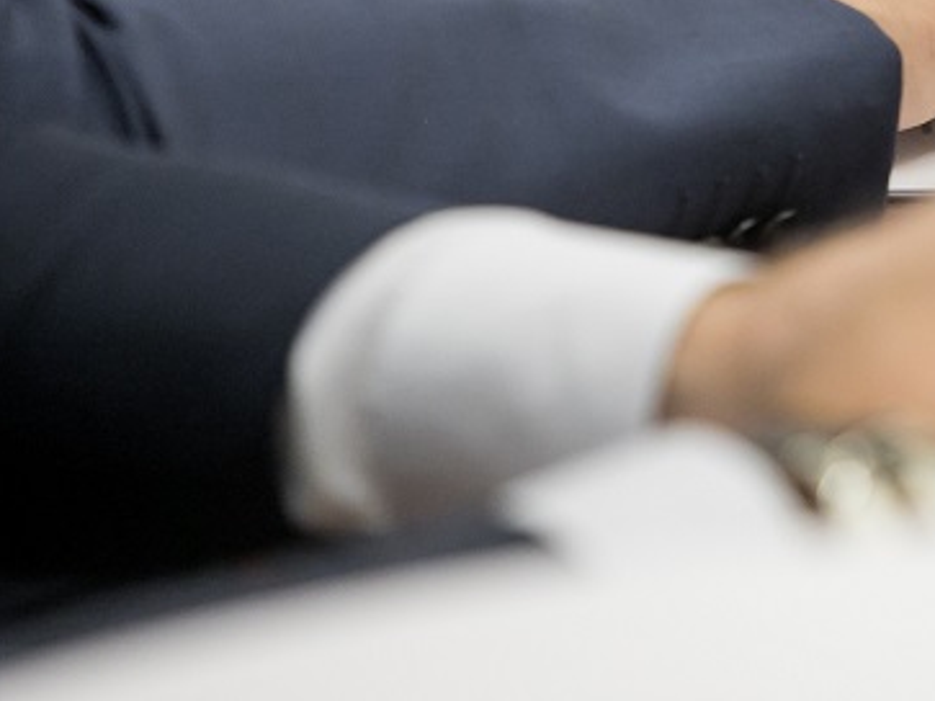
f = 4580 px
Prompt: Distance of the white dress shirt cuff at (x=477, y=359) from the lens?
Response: 0.822m.

